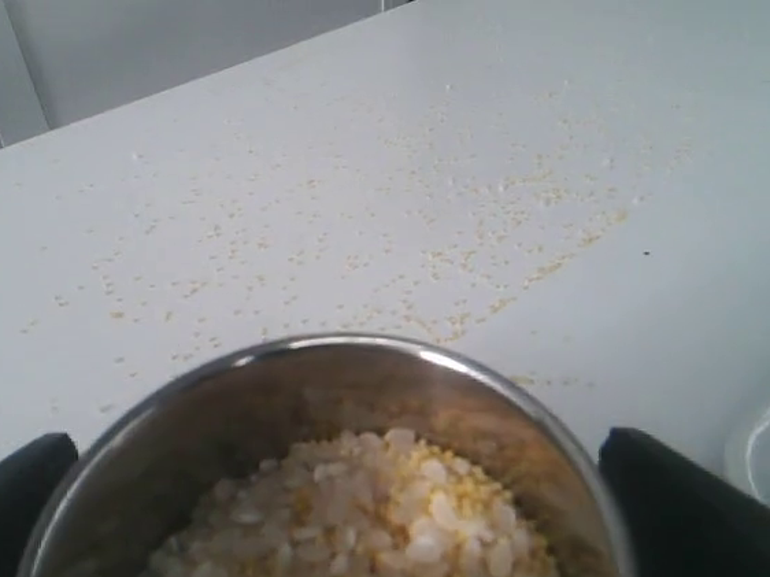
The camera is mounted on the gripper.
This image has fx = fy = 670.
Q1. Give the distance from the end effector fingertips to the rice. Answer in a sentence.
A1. The gap is 1.7 cm.

